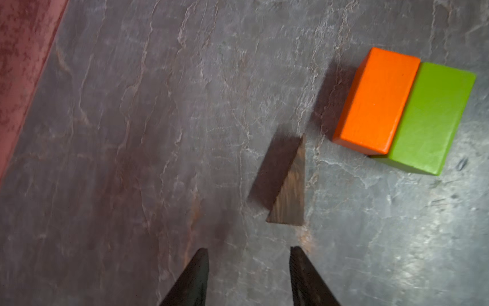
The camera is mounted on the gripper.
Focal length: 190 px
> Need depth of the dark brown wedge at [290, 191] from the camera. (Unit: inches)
5
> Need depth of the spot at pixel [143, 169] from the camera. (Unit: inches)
8
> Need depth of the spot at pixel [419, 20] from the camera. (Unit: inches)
6
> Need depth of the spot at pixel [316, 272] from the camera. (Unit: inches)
3
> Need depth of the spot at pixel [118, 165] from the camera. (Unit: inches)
8
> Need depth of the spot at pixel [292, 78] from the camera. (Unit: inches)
6
